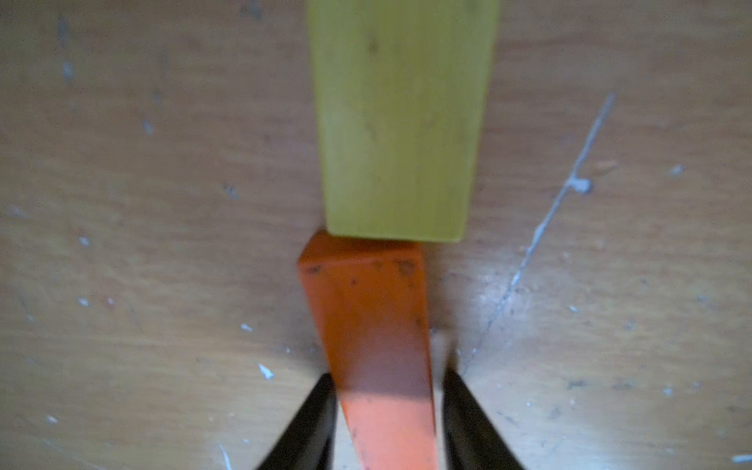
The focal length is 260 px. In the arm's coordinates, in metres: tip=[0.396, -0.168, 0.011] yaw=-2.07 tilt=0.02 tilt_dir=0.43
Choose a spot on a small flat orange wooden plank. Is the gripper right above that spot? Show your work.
Small flat orange wooden plank: at (374, 325)
Where the gripper would land: (385, 386)
Offset right in the image: about -0.003 m
Offset up in the image: about 0.041 m
Image right, in the arm's axes = (cos(yaw), sin(yaw)) = (cos(-2.07), sin(-2.07)) = (-0.479, -0.878)
Image up, in the arm's axes = (-sin(yaw), cos(yaw)) = (0.878, -0.479)
Move = offset right * image right + offset up * image up = -0.003 * (-0.479, -0.878) + 0.041 * (0.878, -0.479) = (0.037, -0.017) m
New position = tip + move = (0.396, -0.168) + (0.037, -0.017) = (0.433, -0.185) m
Length of the move = sqrt(0.037^2 + (-0.017)^2) = 0.041 m
Lined up (within 0.02 m)? 0.041 >= 0.02, so no
